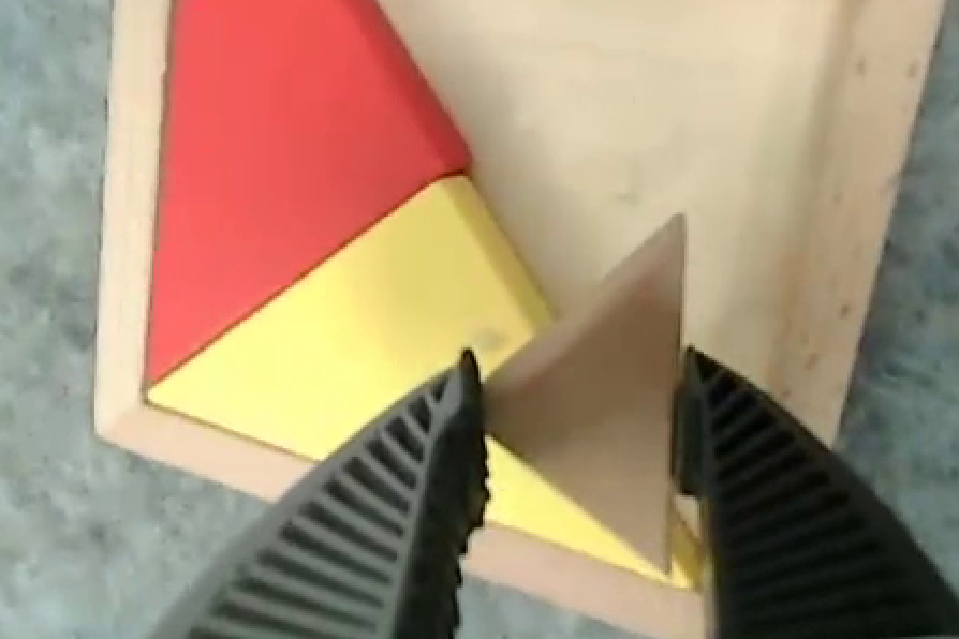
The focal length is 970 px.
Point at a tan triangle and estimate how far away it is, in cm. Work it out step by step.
Position in the image: (606, 444)
Endpoints: (485, 387), (674, 394)
Apparent size = sqrt((674 - 485)^2 + (394 - 387)^2) = 189 px
True size ≈ 2.4 cm
Depth = focal length * true size / apparent size = 970 * 2.4 / 189 = 12.3 cm
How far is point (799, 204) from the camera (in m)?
0.150
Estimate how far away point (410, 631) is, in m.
0.084
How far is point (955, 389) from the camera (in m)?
0.144
